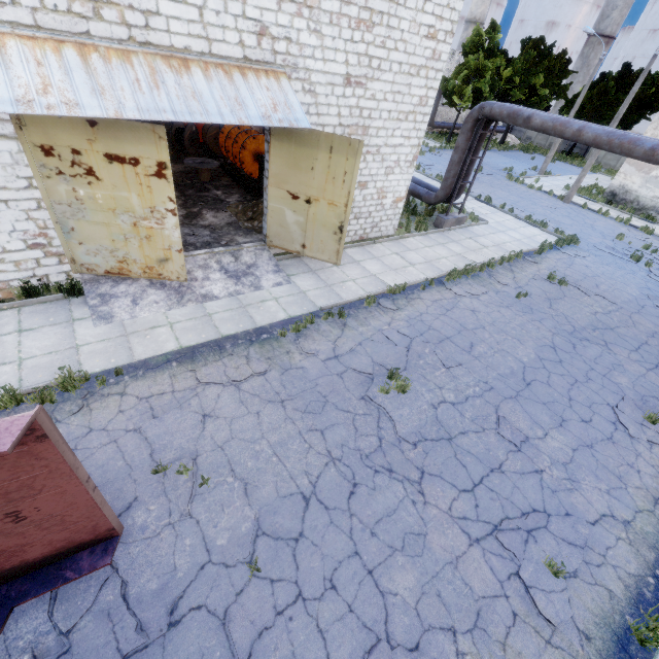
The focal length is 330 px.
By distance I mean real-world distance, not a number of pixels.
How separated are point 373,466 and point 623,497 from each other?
5.21m

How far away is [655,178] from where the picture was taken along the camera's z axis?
76.8 ft

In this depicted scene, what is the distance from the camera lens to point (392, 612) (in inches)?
187

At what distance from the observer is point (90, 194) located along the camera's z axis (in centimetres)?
761

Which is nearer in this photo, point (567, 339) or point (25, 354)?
point (25, 354)

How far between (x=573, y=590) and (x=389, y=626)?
3.16m

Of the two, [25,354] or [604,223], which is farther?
[604,223]

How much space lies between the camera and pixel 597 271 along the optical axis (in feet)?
50.9

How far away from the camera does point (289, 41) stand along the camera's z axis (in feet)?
27.5

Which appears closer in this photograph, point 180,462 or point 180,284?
point 180,462

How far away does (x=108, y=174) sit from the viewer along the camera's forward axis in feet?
24.2

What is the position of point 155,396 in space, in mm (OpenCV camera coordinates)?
(-3606, 1402, 6848)

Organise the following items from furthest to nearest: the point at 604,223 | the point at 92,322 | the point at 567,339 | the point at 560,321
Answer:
the point at 604,223 → the point at 560,321 → the point at 567,339 → the point at 92,322

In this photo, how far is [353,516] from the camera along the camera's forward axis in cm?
566

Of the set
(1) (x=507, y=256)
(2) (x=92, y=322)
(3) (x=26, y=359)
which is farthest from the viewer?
(1) (x=507, y=256)

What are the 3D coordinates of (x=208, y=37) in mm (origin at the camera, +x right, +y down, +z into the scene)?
(-2740, -6610, 7461)

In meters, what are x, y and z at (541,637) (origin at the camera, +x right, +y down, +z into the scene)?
(3.08, 4.49, 4.79)

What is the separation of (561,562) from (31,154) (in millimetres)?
12642

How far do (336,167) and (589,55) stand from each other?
104 metres

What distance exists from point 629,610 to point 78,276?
44.3ft

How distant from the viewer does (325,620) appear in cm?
458

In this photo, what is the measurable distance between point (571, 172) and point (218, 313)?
41629mm

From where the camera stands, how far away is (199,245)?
10969mm
